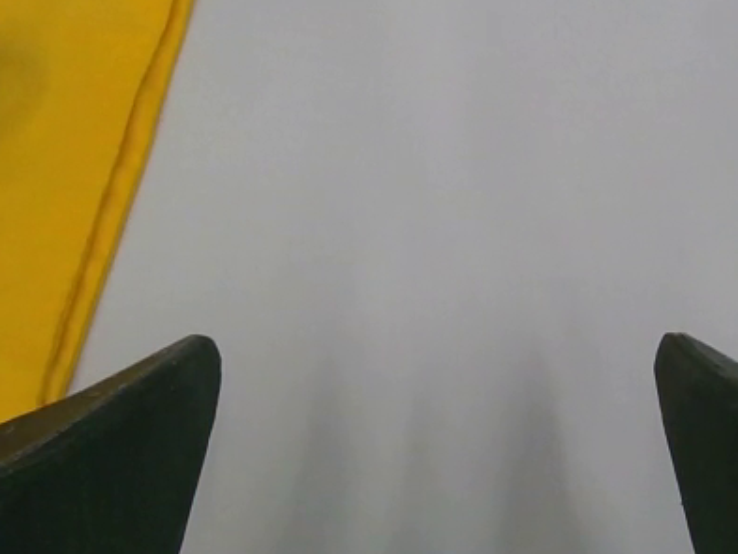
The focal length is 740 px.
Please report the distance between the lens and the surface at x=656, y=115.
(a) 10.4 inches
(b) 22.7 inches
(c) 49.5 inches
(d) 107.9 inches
(a) 10.4 inches
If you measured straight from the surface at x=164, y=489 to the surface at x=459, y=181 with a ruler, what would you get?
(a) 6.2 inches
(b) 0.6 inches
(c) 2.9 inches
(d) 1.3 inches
(a) 6.2 inches
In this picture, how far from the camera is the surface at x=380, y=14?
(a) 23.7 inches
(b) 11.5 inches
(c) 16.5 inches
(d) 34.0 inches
(b) 11.5 inches
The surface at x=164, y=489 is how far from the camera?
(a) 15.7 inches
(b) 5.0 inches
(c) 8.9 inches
(b) 5.0 inches
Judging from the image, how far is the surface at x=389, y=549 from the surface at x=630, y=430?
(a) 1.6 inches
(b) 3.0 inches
(b) 3.0 inches
